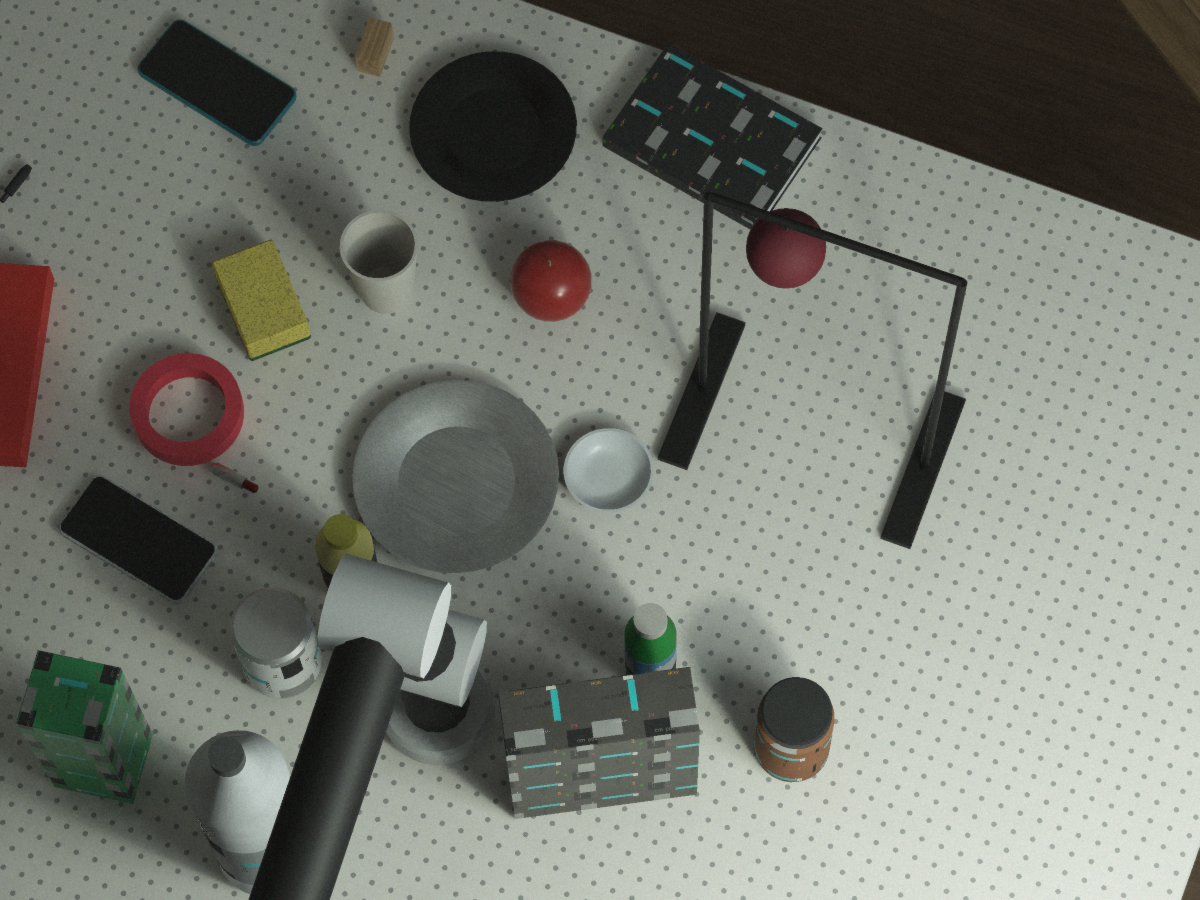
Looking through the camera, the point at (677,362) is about 3.27 m away.
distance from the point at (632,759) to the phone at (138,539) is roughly 0.55 m
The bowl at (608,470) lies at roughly 3.22 m from the camera.
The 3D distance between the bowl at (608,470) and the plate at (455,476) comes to 0.15 m.
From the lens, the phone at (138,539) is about 3.20 m away.
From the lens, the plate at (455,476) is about 3.22 m away.
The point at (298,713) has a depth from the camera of 3.14 m.
